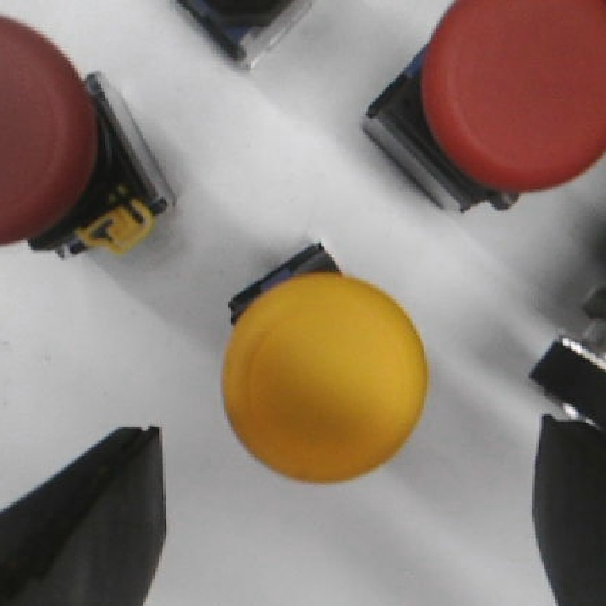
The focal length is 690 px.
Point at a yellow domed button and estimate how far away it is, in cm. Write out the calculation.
Position in the image: (324, 382)
Edges: (324, 274), (324, 481)
Size in pixels = 481 - 274 = 207 px
Real size: about 3.8 cm
Depth = focal length * real size / size in pixels = 690 * 3.8 / 207 = 12.7 cm
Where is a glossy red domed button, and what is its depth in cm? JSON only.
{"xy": [525, 85], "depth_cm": 12.4}
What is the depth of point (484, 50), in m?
0.12
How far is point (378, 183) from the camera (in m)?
0.20
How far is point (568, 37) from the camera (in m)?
0.12
